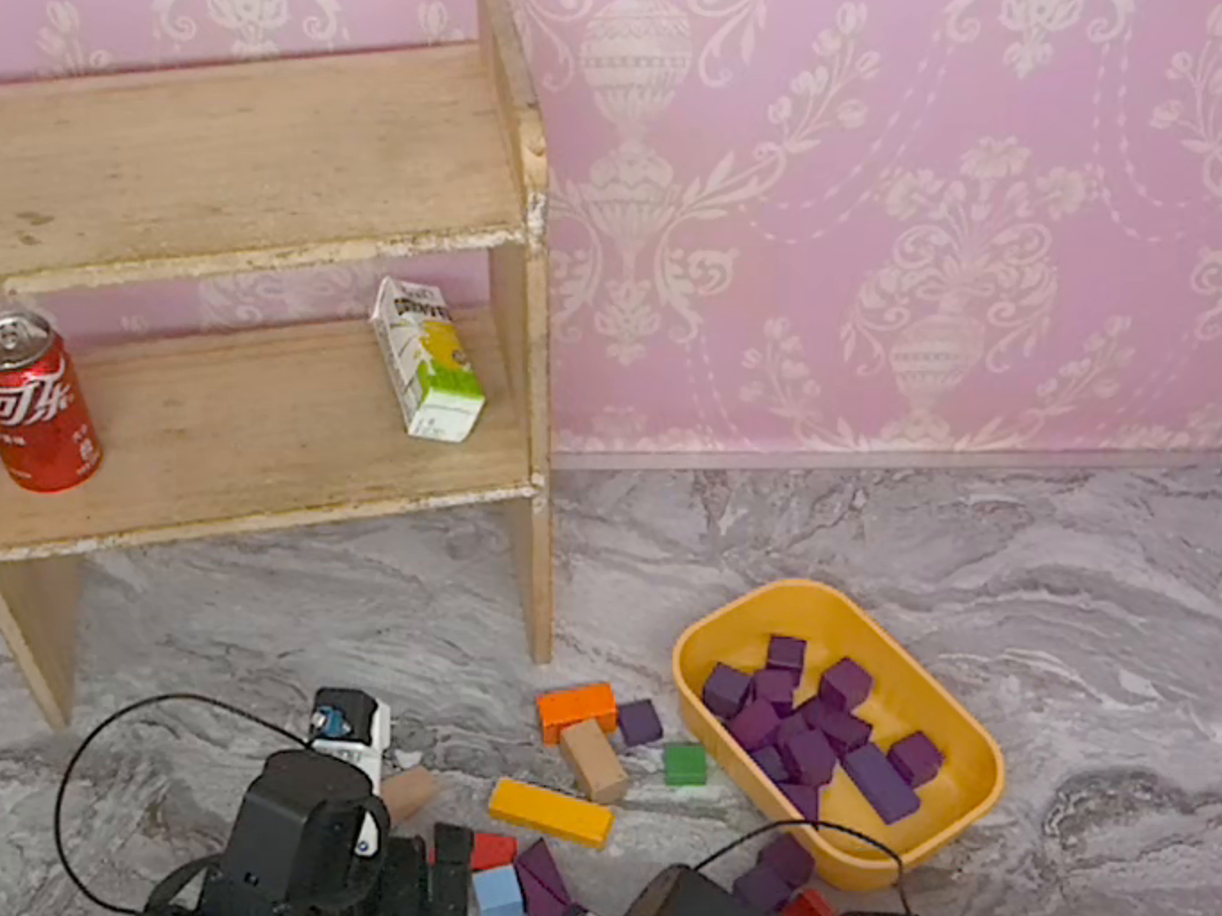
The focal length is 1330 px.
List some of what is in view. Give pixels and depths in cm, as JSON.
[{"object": "wooden two-tier shelf", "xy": [220, 430], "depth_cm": 96.0}, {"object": "green white juice carton", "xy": [433, 380], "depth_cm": 91.2}, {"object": "red cola can on shelf", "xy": [42, 421], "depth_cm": 85.8}, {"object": "tan wood brick upright", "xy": [589, 750], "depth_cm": 101.1}]
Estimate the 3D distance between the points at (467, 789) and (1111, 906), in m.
0.477
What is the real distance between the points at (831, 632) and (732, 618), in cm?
8.0
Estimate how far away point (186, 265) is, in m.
0.742
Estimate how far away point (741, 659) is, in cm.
106.9
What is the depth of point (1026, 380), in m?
1.190
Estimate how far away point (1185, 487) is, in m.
1.218
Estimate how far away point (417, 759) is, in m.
1.033
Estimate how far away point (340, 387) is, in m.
0.994
